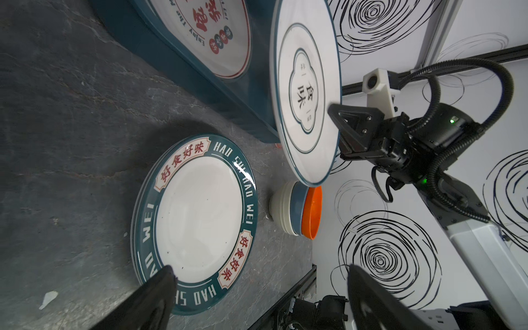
With a tolerance of 5 cm, is the gripper pointed at the top plate at <305, 74>? (yes/no) Answer: no
Along the gripper's pointing direction, how far is the fingertip plane from the top plate at <305, 74>? Answer: 17.8 cm
Does reaching the blue bowl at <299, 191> mean moving the hand left or right? Answer: right
How far must I push the gripper forward so the fingertips line up with the blue bowl? Answer: 25.0 cm
